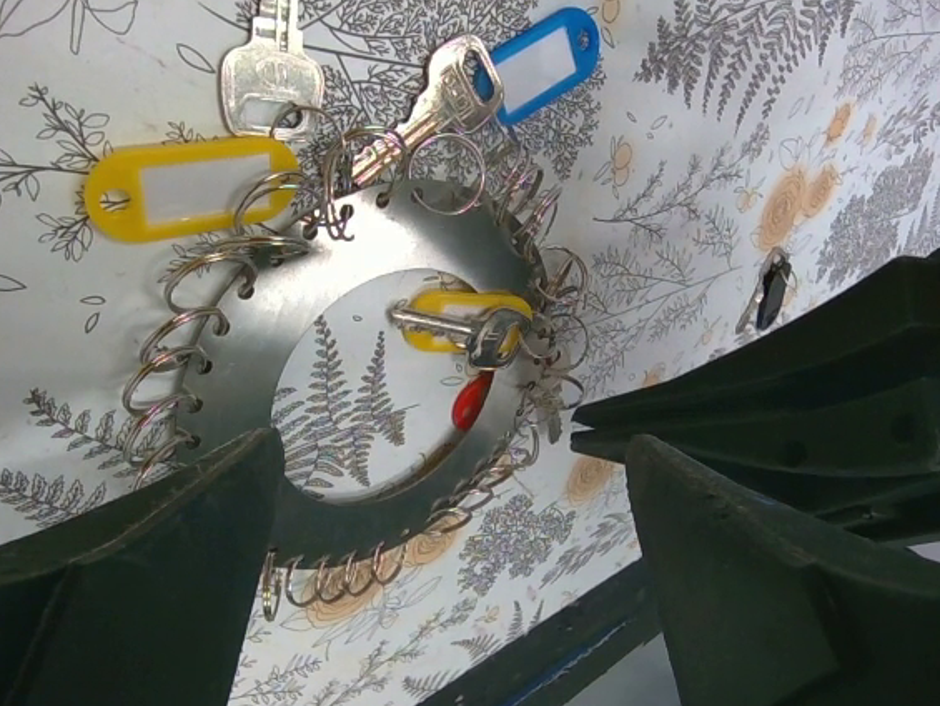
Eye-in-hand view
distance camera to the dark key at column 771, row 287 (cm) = 37.3
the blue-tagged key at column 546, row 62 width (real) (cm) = 2.3
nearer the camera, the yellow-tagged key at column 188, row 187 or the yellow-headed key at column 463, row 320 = yellow-tagged key
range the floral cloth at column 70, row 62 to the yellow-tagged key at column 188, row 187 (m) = 0.033
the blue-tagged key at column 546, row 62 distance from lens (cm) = 19.9
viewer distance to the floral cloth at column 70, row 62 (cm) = 12.6
